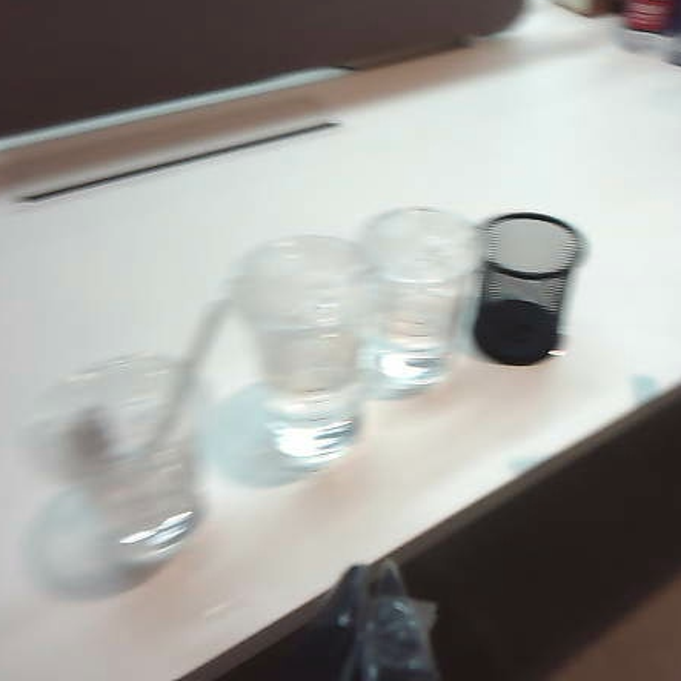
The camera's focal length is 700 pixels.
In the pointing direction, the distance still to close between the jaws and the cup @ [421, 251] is 15.7 inches.
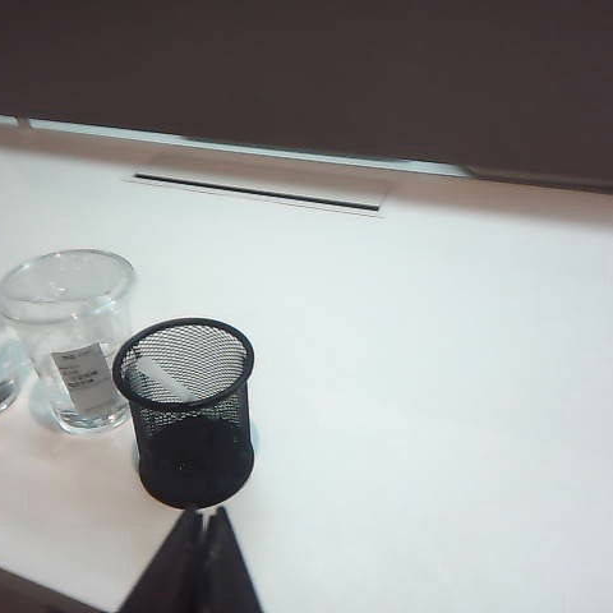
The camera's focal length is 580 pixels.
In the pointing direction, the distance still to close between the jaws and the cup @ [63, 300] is 10.5 inches.
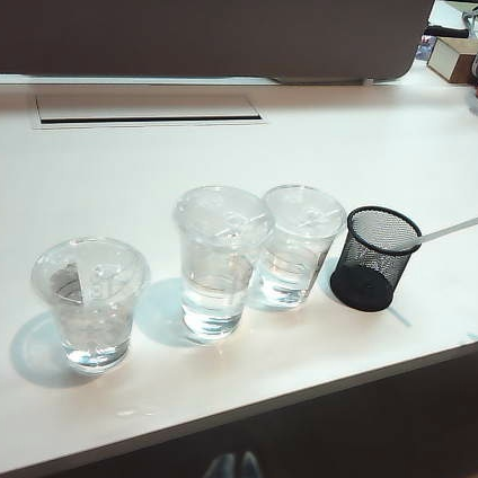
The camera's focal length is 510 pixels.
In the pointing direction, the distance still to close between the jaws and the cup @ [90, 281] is 13.0 inches.
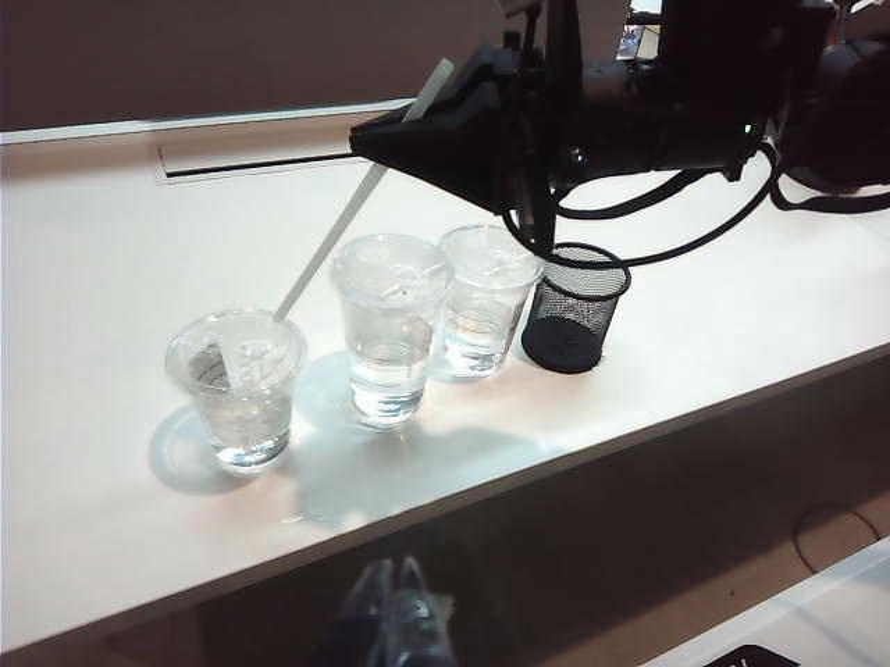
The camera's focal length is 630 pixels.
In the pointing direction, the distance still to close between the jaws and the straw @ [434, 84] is 11.0 inches.
